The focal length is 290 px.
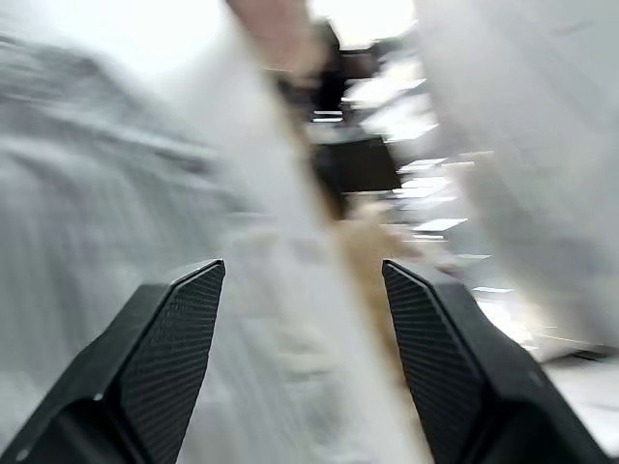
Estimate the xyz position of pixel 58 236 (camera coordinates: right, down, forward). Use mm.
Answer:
(-124, -6, 146)

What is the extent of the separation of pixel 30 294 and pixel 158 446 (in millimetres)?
112

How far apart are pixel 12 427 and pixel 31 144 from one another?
13.8 cm

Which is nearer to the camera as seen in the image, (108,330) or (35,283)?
(108,330)

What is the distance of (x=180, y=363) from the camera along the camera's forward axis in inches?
2.87

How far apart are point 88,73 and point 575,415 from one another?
0.295 m

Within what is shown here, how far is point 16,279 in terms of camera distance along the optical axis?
0.125m

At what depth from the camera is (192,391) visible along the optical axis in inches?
3.17

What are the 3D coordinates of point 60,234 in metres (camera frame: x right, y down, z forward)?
(-0.123, -0.007, 0.146)

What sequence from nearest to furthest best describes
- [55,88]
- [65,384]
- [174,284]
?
1. [65,384]
2. [174,284]
3. [55,88]

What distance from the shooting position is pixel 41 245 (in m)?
0.138

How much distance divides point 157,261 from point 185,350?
0.408 feet

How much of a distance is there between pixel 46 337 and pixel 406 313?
0.481ft

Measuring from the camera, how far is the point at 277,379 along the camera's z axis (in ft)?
0.713

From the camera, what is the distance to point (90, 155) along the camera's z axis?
0.590 feet

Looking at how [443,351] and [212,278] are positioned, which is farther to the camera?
[212,278]

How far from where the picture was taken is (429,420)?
0.071m

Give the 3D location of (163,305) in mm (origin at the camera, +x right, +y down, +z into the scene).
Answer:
(-32, 13, 66)

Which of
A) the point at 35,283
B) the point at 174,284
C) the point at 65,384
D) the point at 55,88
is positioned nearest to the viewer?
the point at 65,384

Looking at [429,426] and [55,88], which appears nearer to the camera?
[429,426]

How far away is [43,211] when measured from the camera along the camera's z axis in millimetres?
145

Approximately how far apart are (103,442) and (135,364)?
0.014 m

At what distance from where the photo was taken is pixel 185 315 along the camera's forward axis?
0.248ft
